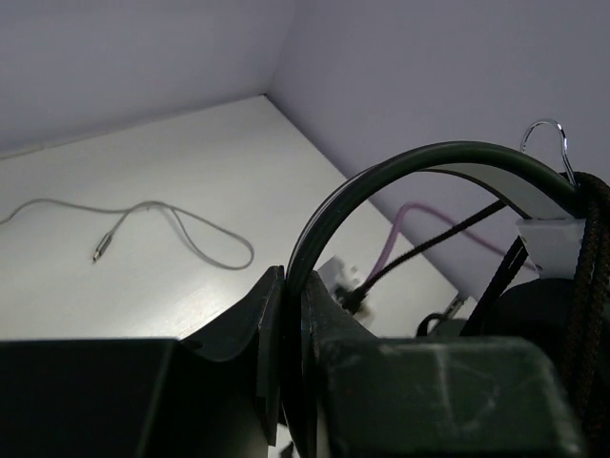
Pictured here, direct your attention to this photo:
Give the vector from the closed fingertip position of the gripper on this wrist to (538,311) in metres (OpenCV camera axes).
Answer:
(0.102, 0.016, 0.004)

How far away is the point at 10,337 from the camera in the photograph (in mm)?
476

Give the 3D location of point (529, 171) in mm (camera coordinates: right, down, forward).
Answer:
(81, -23, 135)

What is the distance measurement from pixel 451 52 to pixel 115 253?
675mm

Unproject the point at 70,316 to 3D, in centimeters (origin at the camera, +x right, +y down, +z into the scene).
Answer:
(-33.2, 11.4, 51.6)

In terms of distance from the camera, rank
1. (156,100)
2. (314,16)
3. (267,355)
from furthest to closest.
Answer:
(314,16), (156,100), (267,355)

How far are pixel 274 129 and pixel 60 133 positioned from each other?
0.454 m

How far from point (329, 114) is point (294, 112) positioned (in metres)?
0.115

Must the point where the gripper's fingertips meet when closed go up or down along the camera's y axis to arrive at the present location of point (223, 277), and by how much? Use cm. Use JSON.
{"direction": "down", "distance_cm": 5.7}

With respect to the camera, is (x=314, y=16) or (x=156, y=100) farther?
(x=314, y=16)

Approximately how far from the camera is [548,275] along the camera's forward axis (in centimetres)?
16.2

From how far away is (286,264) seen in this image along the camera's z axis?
705 mm

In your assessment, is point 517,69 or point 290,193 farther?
point 290,193

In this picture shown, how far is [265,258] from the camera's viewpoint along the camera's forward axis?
27.39 inches

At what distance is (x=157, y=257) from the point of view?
0.616 metres

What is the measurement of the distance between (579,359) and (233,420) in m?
0.115

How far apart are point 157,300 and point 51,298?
0.140 m

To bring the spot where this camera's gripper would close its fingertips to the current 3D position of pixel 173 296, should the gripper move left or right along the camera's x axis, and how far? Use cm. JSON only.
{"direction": "left", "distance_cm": 20.6}

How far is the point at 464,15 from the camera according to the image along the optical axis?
632 millimetres

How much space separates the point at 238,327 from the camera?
8.6cm

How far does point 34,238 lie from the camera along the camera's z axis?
21.89 inches

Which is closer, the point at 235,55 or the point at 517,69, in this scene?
the point at 517,69

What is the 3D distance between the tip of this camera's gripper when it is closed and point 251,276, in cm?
52.6

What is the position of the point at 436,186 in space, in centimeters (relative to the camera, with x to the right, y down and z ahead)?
(27.5, -10.2, 79.8)

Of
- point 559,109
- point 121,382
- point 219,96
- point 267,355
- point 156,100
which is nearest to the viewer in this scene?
point 121,382

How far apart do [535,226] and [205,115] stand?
2.689 ft

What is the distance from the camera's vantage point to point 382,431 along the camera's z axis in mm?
29
